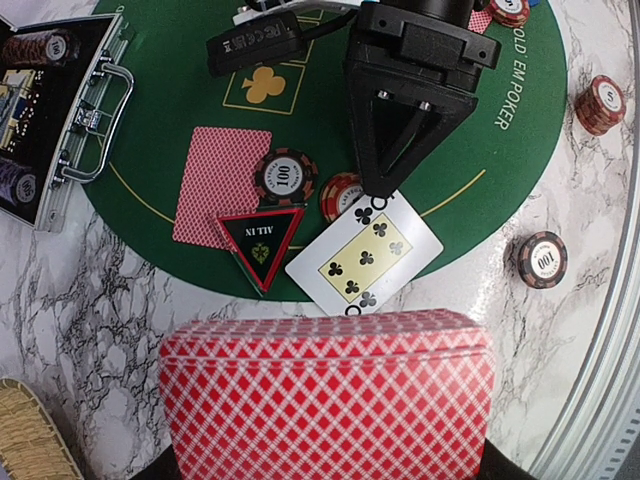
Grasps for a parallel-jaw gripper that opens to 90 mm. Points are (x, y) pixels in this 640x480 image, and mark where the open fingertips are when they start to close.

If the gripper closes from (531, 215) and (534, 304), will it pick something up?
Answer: Yes

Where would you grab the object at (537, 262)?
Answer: [[535, 301], [538, 218]]

